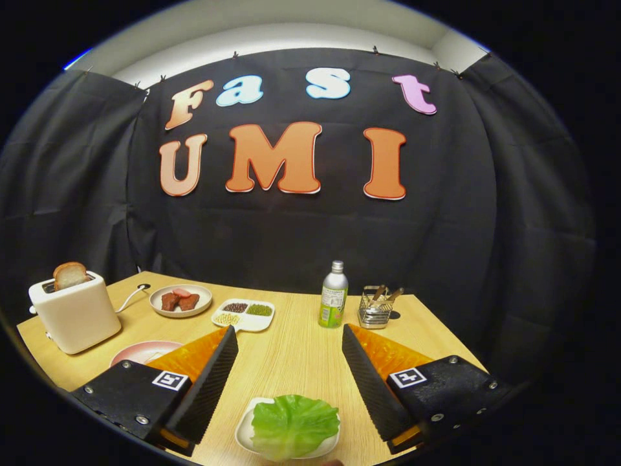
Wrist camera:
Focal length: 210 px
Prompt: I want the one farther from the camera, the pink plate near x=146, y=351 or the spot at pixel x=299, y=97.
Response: the spot at pixel x=299, y=97

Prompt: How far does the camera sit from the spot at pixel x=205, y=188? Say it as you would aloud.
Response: eighty-four centimetres

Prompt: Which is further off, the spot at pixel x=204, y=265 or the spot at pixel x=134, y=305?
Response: the spot at pixel x=204, y=265

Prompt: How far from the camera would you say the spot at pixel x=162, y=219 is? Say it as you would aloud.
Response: ninety centimetres

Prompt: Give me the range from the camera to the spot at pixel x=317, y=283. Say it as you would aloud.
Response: eighty-three centimetres

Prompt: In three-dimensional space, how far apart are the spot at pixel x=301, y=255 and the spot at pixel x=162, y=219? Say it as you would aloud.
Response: seventy-five centimetres

